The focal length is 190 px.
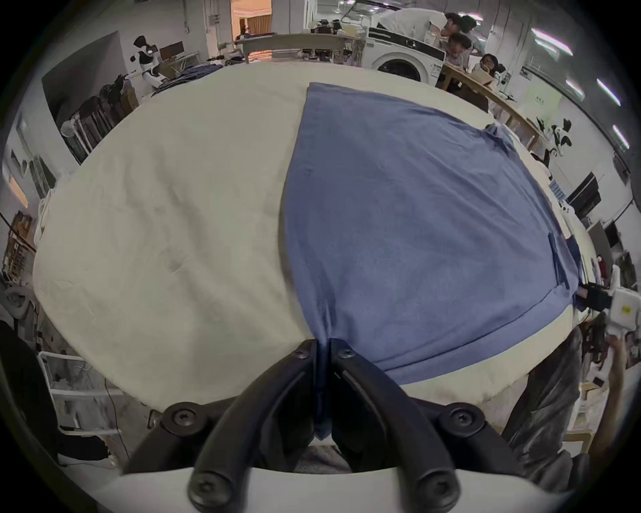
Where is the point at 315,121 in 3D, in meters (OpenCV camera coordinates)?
(-0.007, -0.186, 0.218)

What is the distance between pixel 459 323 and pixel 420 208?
0.13m

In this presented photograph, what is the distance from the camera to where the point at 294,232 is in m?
0.16

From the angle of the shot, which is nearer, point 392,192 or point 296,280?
point 296,280

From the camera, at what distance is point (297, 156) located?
18.3cm

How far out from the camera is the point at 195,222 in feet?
0.46

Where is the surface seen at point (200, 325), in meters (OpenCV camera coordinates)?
(-0.092, 0.052, 0.121)

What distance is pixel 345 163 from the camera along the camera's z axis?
0.20 m

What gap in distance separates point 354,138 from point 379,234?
0.428ft

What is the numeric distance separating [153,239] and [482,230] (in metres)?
0.38

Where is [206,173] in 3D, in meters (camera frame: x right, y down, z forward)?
(-0.119, -0.087, 0.163)

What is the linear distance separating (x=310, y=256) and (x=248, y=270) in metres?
0.05

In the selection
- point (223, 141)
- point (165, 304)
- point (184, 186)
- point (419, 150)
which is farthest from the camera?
point (419, 150)

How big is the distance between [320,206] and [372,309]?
0.11 meters

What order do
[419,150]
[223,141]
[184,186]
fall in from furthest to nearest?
[419,150] → [223,141] → [184,186]

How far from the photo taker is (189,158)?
17.4 centimetres

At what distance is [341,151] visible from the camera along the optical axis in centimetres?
19.7

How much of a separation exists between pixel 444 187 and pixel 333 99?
242 mm

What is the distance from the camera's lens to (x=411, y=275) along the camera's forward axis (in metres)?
0.17

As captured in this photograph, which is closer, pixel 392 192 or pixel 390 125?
pixel 392 192

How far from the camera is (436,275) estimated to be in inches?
6.76

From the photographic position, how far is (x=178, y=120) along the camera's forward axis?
22.8 centimetres
